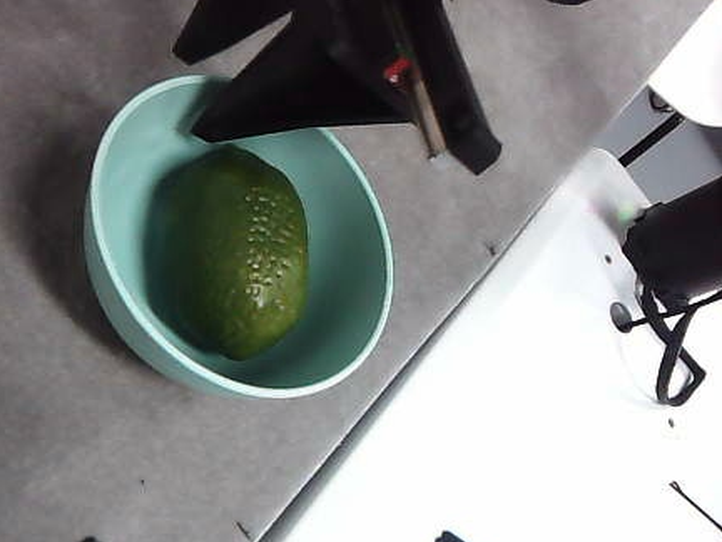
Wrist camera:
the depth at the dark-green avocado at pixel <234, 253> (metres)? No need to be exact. 0.26 metres
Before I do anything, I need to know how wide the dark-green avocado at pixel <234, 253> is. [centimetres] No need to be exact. 5 centimetres
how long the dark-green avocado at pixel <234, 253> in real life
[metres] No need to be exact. 0.08 metres
